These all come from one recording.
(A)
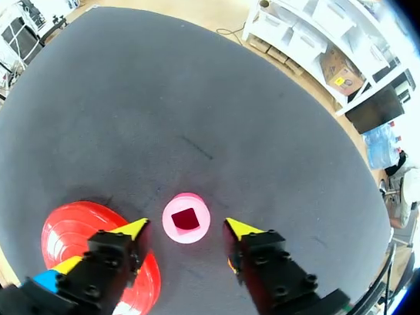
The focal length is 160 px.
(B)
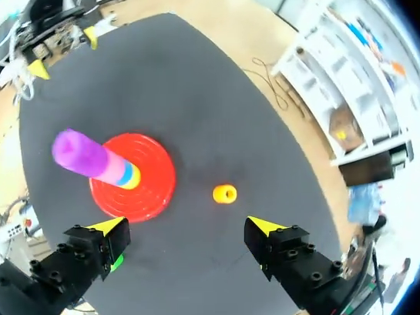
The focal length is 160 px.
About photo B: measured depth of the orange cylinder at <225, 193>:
26.5 cm
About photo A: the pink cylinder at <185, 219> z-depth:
10.4 cm
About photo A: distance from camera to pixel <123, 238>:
7.7 cm
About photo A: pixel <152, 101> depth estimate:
17.6 cm
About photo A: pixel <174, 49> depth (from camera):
19.5 cm
